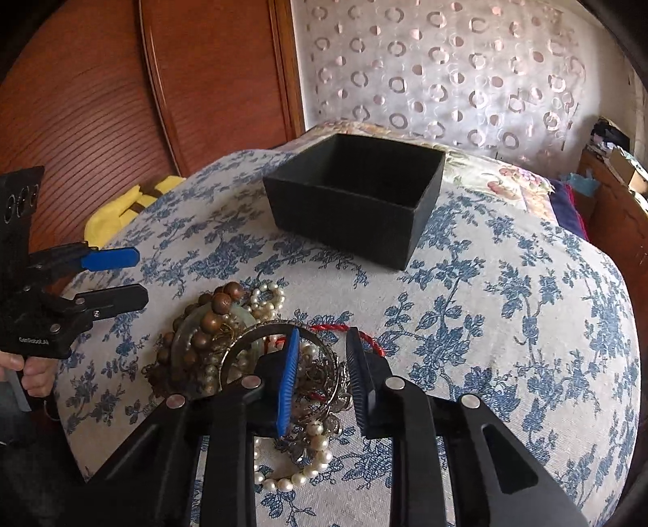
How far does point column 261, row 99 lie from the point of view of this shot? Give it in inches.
38.9 in.
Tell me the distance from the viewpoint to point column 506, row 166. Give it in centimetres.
92.5 cm.
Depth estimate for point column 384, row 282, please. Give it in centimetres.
18.0 cm.
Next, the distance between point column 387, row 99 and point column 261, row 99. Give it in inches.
46.2 in.
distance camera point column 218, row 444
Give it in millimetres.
48 mm.
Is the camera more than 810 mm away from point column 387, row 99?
Yes.
